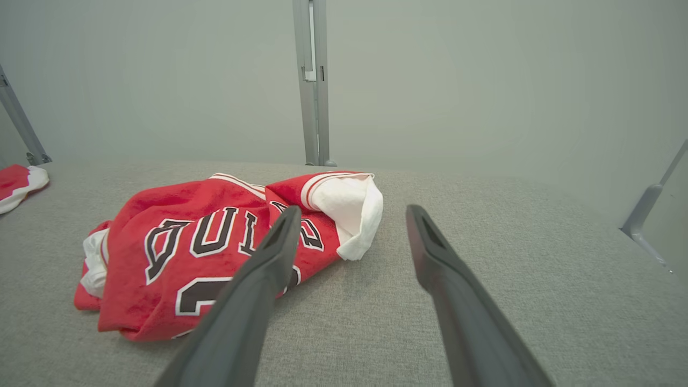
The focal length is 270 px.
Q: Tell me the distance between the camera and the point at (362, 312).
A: 21.4 centimeters
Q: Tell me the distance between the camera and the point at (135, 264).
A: 18.1 centimeters
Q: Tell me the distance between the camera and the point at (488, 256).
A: 27.3 centimeters
